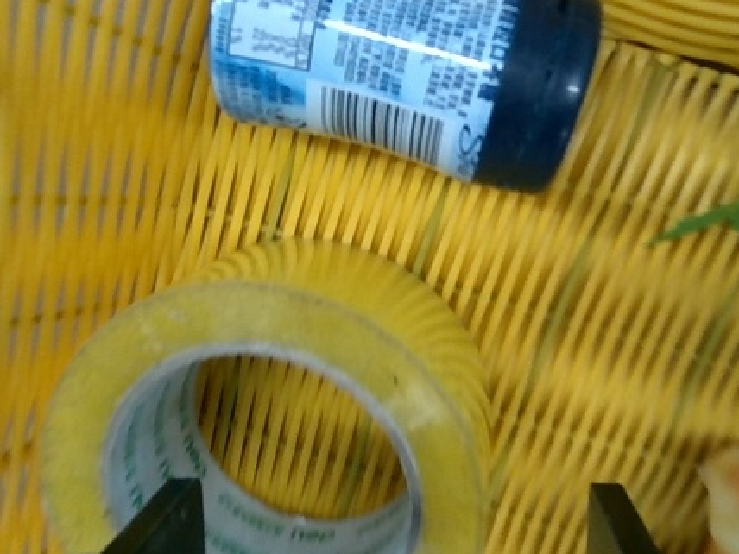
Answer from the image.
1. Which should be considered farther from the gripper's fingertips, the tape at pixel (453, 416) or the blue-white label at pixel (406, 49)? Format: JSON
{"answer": "blue-white label"}
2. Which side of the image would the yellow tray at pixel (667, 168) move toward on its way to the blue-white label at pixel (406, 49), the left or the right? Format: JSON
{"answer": "left"}
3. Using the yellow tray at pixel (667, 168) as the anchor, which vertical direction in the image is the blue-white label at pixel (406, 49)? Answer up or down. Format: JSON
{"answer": "up"}
